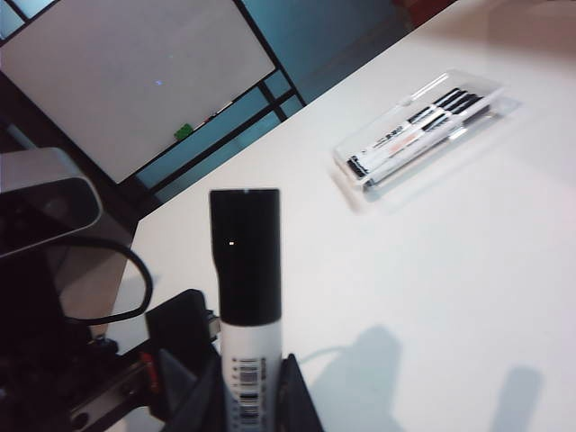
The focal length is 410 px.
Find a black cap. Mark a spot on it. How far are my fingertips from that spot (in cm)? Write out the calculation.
Where the fingertips would meet: pixel (254, 374), depth ≈ 9.6 cm
Black cap: pixel (245, 215), depth ≈ 8.8 cm
Ahead = object depth - fingertip depth = 8.8 - 9.6 = -0.8 cm
Right of the fingertips ≈ -0.1 cm
Down from the fingertips ≈ -3.7 cm
Total distance = sqrt(ahead^2 + right^2 + down^2) = sqrt((-0.8)^2 + (-0.1)^2 + (-3.7)^2) = 3.8 cm
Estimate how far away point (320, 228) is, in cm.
43.5
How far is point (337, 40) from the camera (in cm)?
278.0
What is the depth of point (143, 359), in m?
0.192
